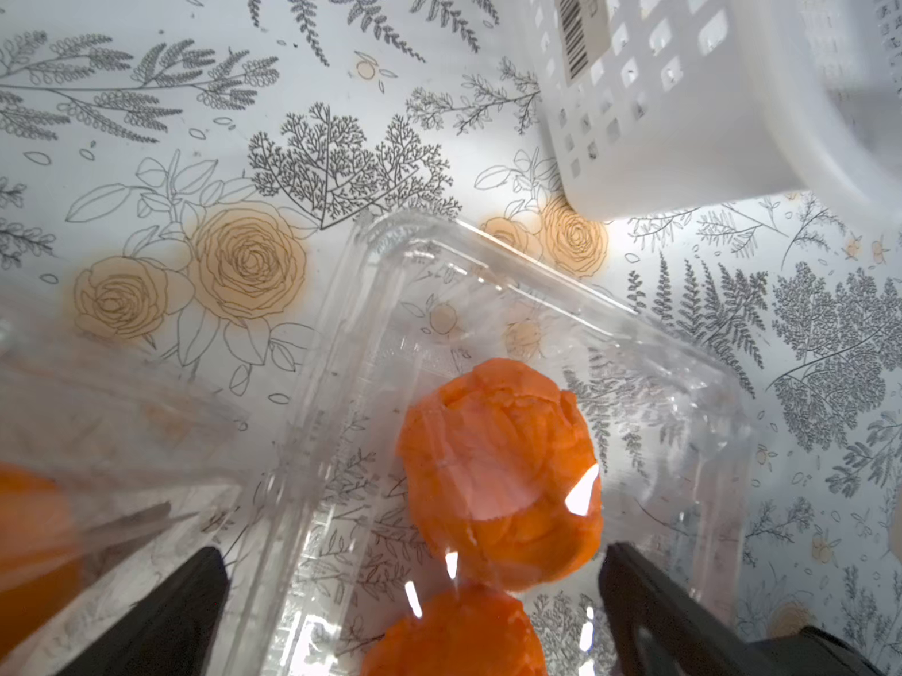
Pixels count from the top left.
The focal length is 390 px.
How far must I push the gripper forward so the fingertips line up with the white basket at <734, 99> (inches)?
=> 1.7 inches.
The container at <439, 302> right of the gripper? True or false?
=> True.
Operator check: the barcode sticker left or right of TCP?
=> Right.
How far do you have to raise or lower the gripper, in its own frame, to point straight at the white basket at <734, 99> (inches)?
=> Up 3.7 inches.
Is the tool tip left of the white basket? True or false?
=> True.
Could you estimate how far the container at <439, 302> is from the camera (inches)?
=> 6.4 inches.
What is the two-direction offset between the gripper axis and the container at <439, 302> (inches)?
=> Right 0.5 inches / up 1.1 inches.
